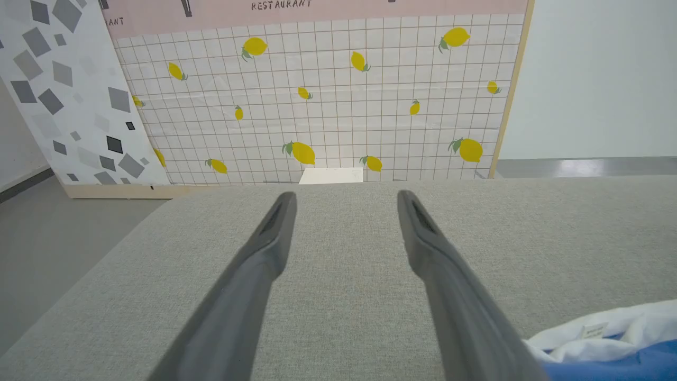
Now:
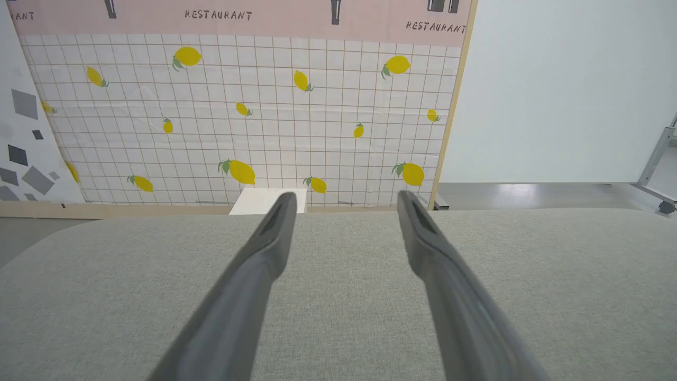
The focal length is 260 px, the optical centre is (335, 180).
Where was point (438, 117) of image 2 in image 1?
[498, 89]
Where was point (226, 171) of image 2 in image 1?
[289, 153]
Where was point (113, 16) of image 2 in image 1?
[189, 14]
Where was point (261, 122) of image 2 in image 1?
[321, 105]
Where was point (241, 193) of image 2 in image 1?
[303, 173]
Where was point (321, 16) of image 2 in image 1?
out of view
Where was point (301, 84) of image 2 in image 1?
[358, 65]
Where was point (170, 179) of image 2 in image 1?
[240, 161]
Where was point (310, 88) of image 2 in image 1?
[366, 68]
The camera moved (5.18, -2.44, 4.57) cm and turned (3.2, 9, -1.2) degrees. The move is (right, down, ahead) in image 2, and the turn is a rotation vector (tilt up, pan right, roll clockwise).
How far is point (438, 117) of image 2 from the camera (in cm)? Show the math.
Match in image 1: (498, 89)
Lens distortion: small
With the camera's turn undone = (498, 89) rotated by (-3.2, -9, 1.2) degrees = (445, 114)
Disparity in x = 445 - 438 = 7 px, too small to triangulate
Depth ≈ 82.1 cm
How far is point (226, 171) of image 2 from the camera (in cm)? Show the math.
Match in image 1: (289, 153)
Lens distortion: small
With the camera's turn undone = (289, 153) rotated by (-3.2, -9, 1.2) degrees = (246, 165)
Disparity in x = 246 - 226 = 20 px
Pixels from centre = 246 - 335 = -89 px
Depth = (focal length · move right - pixels from centre · move ahead) / disparity = (260 · 5.18 - (-89) · 4.57) / 20 = (1346.8 - (-406.73)) / 20 = 1753.53 / 20 = 87.7 cm
